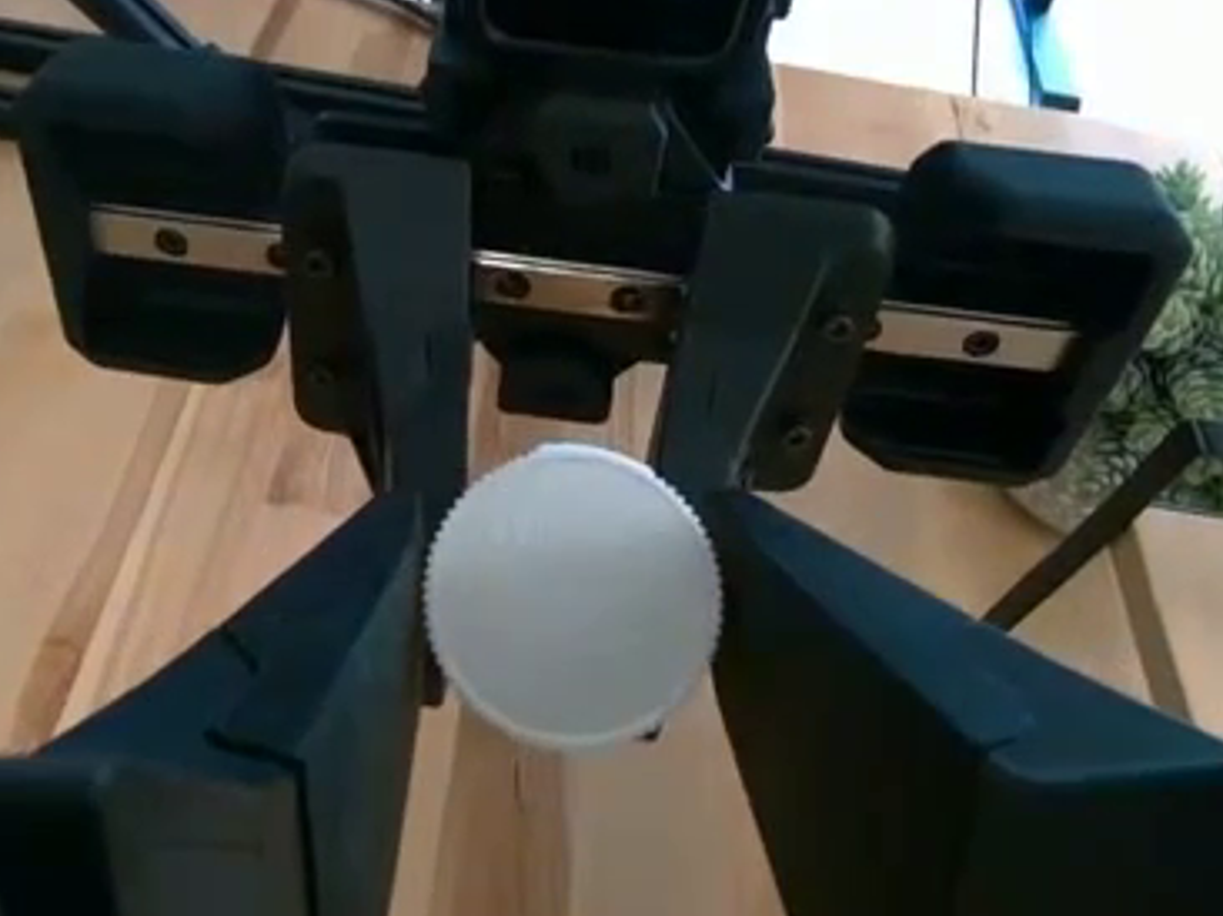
Query: Grasp planning: width of the white cap seen at <569, 563>?
Result: 25 millimeters
Query: Quick one: depth of the white cap seen at <569, 563>?
Result: 93 millimeters
